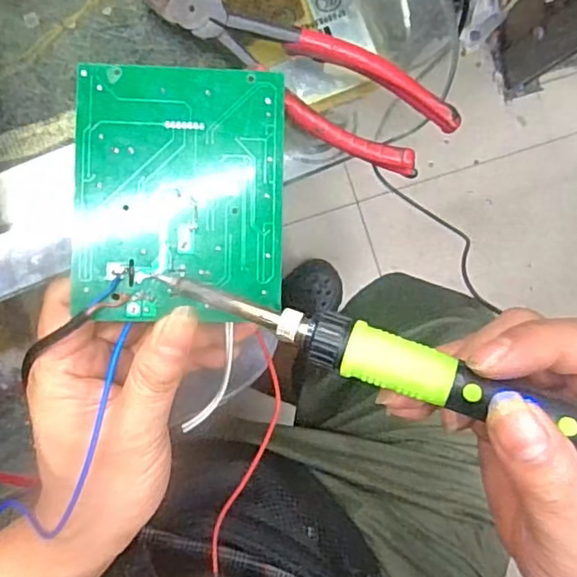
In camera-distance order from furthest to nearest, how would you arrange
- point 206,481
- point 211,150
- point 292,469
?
point 292,469
point 206,481
point 211,150

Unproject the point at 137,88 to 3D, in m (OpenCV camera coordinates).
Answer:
(-0.068, -0.089, 0.257)

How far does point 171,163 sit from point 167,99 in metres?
0.029

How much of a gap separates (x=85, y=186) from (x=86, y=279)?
0.133 ft

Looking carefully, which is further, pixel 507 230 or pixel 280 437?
pixel 507 230

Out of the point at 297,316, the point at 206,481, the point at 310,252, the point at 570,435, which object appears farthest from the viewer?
the point at 310,252

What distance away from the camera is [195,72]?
0.260 m

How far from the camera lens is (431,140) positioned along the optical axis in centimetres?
116.8

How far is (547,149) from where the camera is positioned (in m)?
1.207

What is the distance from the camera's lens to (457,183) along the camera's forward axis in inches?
46.35

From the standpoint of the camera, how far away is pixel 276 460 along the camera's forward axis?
0.492 meters

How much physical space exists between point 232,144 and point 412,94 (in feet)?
0.283

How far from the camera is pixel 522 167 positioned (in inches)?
47.21

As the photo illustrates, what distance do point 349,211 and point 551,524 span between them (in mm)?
934

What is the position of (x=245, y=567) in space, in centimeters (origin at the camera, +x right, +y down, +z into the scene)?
(-3.0, 19.0, 41.7)

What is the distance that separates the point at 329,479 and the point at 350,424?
0.085 m

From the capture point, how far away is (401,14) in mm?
481

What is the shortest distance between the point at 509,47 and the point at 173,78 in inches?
43.10

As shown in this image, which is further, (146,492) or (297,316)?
(146,492)

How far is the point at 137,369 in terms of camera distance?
26.1 cm

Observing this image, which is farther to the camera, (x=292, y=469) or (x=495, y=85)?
(x=495, y=85)

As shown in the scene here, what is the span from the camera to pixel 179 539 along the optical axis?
1.355ft

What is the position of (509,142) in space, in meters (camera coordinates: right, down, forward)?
(0.436, -0.293, 1.189)
